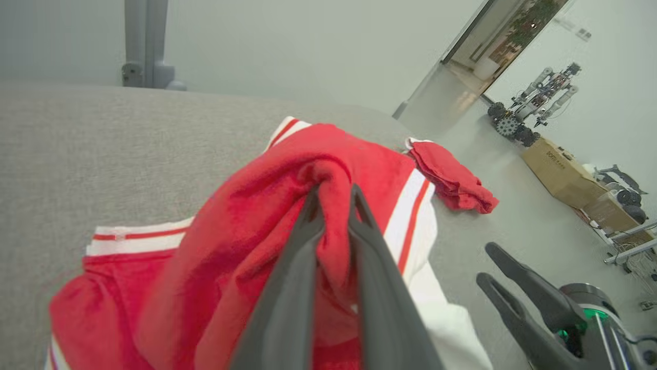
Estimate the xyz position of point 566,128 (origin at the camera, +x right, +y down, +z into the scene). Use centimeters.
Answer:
(258.2, -52.7, 261.2)

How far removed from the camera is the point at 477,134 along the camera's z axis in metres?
2.243

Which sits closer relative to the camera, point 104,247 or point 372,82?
point 104,247

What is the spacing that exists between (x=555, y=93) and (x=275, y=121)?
327.8 cm

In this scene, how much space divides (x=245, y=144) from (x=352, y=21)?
0.568 m

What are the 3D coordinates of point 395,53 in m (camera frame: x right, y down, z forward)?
(0.228, -0.420, 0.840)

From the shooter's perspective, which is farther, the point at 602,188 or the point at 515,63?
the point at 515,63

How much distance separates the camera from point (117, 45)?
42.3cm

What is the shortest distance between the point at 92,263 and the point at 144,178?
7.2cm

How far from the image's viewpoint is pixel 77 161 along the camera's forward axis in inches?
7.00

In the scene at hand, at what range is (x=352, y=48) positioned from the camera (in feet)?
2.414

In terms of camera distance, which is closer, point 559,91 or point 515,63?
point 559,91

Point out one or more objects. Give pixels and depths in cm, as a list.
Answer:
- cardboard box (556,167): 201.0 cm

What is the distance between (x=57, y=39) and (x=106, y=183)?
40.2 cm

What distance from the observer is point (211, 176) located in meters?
0.220

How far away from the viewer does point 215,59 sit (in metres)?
0.552

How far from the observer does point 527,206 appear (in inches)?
64.41

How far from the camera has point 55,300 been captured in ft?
0.384
